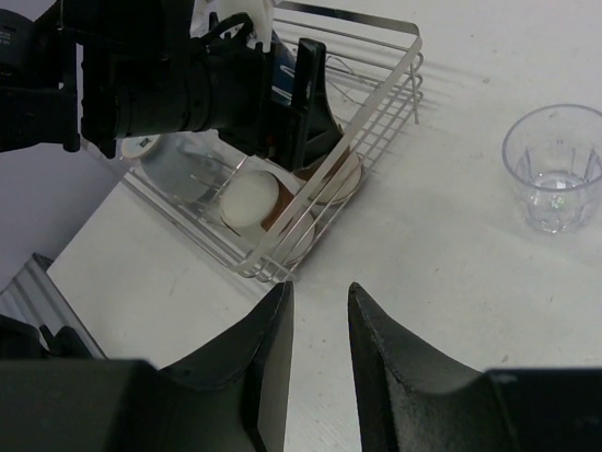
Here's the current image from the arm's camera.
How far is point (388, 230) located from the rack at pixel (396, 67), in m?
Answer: 0.162 m.
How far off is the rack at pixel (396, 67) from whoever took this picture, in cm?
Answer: 40.3 cm.
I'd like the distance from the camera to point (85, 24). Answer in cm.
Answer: 23.7 cm.
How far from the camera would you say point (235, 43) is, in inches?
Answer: 12.8 in.
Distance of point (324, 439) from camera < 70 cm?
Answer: Yes.
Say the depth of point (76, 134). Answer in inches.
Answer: 10.1 in.
